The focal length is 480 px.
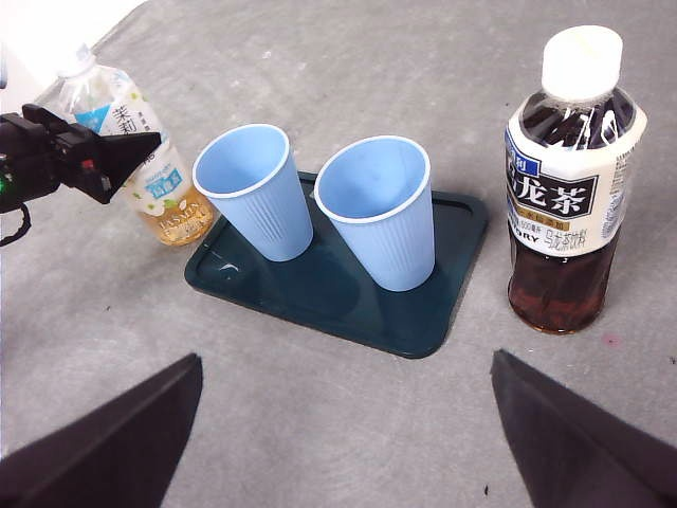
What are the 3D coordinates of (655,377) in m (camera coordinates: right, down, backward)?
(0.198, 0.080, -0.307)

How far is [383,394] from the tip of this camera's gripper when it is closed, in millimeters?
239

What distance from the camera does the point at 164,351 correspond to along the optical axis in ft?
1.394

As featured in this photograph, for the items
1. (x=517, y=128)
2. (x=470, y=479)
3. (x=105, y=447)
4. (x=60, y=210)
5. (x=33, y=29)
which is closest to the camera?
(x=105, y=447)

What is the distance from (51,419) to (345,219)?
322 millimetres

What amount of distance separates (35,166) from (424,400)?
0.328 metres

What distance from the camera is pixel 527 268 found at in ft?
0.972

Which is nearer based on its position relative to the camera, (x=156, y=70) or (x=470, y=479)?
(x=470, y=479)

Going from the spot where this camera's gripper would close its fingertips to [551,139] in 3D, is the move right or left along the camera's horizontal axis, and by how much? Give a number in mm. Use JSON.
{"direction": "right", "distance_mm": 92}

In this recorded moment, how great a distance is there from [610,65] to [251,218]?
0.268 m

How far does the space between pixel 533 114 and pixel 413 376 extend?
8.02 inches

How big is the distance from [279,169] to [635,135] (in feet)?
0.777

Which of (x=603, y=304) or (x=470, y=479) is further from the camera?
(x=603, y=304)

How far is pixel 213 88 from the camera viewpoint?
665 millimetres

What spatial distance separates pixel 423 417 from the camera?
33.2cm

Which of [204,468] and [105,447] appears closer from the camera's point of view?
[105,447]

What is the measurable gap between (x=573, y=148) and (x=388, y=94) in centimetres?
36.9

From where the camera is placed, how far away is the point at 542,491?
0.321ft

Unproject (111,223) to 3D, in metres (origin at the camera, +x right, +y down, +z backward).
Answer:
(-0.271, -0.033, -0.552)

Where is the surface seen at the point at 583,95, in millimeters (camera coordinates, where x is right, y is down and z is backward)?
(100, -66, -203)

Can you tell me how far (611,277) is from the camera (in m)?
0.354

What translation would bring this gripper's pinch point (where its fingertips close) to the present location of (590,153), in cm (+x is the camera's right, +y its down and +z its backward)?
(10.7, -7.3, -8.9)

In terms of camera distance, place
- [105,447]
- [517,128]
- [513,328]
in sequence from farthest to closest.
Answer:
[513,328] → [517,128] → [105,447]

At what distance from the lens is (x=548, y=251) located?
26.9 cm

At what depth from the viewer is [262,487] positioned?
0.334 meters

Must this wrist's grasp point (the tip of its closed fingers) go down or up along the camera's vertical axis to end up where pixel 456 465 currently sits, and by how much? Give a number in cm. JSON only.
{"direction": "down", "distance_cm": 10.8}

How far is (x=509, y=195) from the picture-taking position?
266mm
